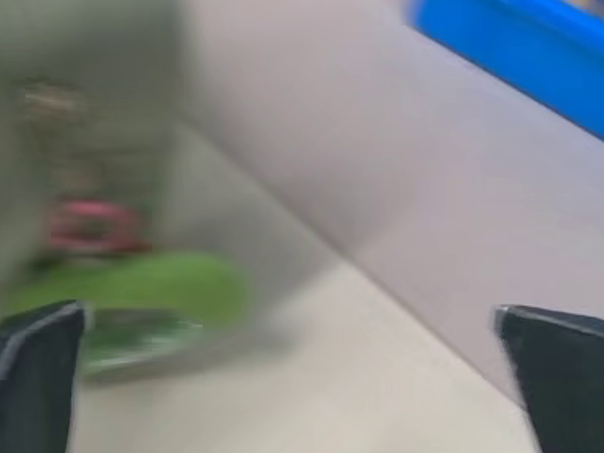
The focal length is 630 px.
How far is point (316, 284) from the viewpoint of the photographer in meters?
0.268

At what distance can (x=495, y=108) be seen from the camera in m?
0.375

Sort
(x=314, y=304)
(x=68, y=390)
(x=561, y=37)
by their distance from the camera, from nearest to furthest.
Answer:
(x=68, y=390) → (x=314, y=304) → (x=561, y=37)

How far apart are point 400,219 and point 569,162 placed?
0.389ft

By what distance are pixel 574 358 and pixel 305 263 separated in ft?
0.629

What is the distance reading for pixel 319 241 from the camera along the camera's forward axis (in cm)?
28.3

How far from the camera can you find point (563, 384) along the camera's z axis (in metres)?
0.087

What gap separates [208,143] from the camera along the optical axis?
0.996 ft

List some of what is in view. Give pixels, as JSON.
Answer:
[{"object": "green plush keychain", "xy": [130, 300]}]

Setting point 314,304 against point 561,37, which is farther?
point 561,37

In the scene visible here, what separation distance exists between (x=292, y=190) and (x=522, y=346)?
20.6 centimetres

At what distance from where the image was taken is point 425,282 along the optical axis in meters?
0.283

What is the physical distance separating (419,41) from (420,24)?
0.035 ft

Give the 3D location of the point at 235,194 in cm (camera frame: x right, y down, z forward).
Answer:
(-3.0, -1.5, 28.8)

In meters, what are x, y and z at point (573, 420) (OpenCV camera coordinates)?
(0.035, 0.026, 0.084)

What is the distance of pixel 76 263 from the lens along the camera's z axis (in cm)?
17.8

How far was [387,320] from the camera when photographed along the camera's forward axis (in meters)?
0.265

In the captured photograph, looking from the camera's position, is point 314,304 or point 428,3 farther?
point 428,3
